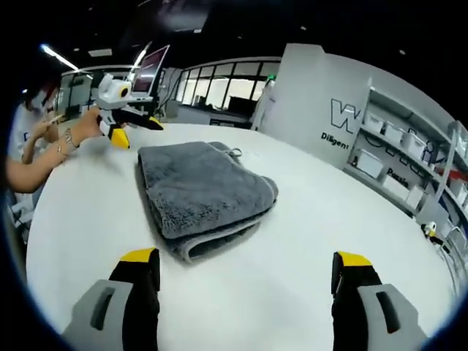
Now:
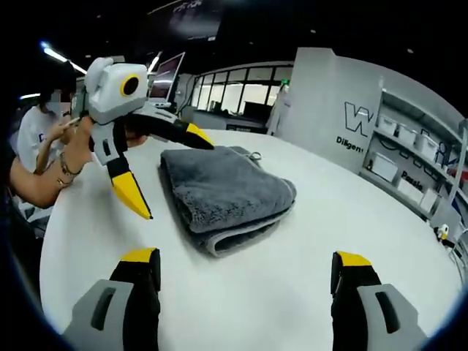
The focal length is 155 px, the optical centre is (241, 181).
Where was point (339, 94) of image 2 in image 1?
[326, 91]
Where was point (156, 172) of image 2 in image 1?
[133, 170]
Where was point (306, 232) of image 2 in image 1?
[288, 233]
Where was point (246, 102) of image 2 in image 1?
[231, 97]
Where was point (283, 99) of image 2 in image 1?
[268, 95]
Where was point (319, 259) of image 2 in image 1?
[302, 263]
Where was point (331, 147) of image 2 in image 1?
[316, 143]
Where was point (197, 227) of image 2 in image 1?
[168, 233]
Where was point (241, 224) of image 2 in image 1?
[217, 227]
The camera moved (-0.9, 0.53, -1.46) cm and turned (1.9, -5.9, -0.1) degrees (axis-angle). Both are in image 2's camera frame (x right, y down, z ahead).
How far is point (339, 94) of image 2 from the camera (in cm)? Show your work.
In image 1: (326, 91)
Lens distortion: too large to triangulate
Estimated depth ~ 193.1 cm
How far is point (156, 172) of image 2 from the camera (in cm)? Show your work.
In image 1: (133, 170)
Lens distortion: too large to triangulate
Estimated depth ~ 28.1 cm
